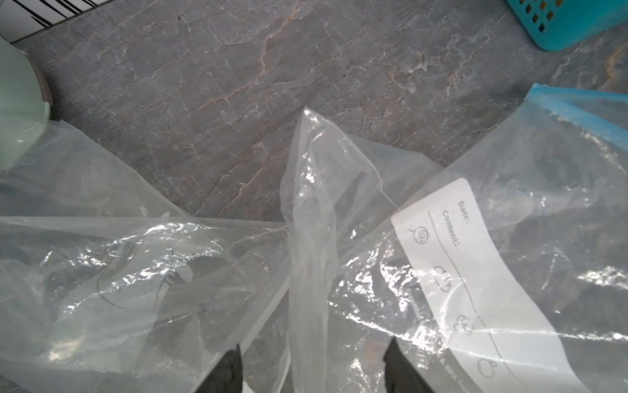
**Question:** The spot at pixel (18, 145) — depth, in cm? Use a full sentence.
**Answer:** The estimated depth of the spot at pixel (18, 145) from the camera is 25.1cm.

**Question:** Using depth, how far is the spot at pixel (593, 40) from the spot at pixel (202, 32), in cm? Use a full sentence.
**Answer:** From the spot at pixel (593, 40) to the spot at pixel (202, 32) it is 38.9cm.

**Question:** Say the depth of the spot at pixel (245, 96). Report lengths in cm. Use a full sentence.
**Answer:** The depth of the spot at pixel (245, 96) is 28.2cm.

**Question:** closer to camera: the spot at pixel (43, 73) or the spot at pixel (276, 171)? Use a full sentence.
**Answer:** Looking at the spot at pixel (43, 73) and the spot at pixel (276, 171), the camera sits closer to the spot at pixel (276, 171).

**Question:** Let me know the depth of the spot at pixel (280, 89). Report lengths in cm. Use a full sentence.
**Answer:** In camera coordinates, the spot at pixel (280, 89) has a depth of 28.0cm.

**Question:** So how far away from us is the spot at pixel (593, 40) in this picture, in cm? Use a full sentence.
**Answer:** The spot at pixel (593, 40) lies at roughly 26.1cm from the camera.

